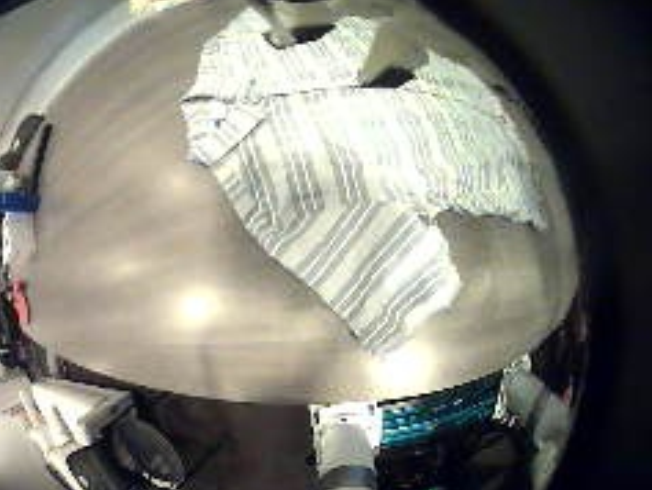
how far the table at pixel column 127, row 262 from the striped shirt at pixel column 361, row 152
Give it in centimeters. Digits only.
40.7
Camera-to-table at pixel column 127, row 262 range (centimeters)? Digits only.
25.2
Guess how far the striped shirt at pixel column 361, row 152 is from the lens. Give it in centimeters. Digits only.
27.1
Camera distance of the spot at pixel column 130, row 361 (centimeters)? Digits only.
22.3
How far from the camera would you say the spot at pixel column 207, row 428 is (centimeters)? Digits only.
86.4
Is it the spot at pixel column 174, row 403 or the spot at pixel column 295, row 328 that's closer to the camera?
spot at pixel column 295, row 328
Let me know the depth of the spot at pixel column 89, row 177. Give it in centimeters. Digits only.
27.4
